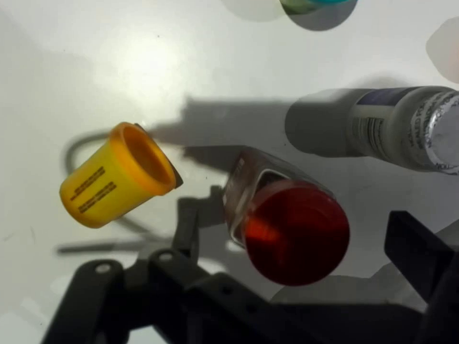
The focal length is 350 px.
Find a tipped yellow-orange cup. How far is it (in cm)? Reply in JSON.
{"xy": [111, 177], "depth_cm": 19.5}
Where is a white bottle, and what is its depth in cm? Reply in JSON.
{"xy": [381, 127], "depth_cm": 19.5}
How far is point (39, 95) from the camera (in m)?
0.228
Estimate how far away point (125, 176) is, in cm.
19.2
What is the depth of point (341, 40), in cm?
23.4
